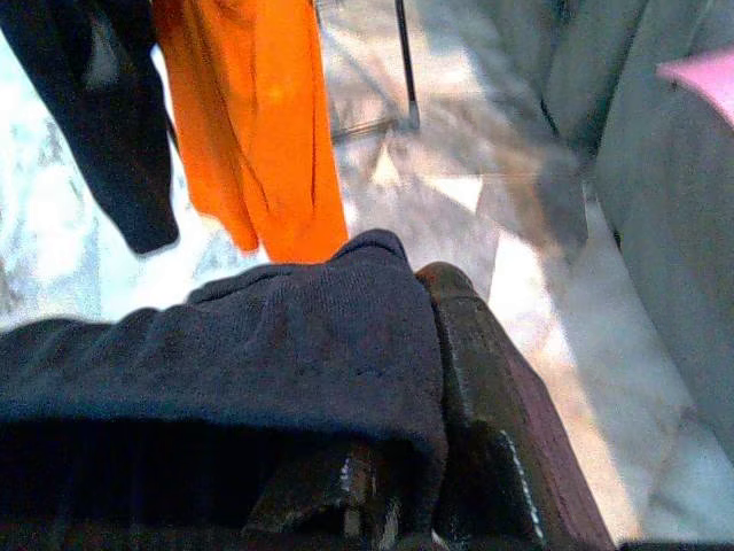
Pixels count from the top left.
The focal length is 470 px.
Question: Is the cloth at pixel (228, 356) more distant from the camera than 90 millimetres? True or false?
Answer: False

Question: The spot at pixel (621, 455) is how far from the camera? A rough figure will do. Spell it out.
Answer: Seven hundred thirteen millimetres

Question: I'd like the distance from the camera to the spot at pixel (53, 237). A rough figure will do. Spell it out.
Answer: One thousand twenty-eight millimetres

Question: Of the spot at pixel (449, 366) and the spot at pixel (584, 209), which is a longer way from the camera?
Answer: The spot at pixel (584, 209)

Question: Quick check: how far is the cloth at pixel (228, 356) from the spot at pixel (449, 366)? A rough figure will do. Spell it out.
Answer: Thirty-two millimetres

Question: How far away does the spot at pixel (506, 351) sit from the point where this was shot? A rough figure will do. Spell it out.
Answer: Sixty-seven millimetres

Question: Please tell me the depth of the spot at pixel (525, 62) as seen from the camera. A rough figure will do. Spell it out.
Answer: One thousand forty-four millimetres

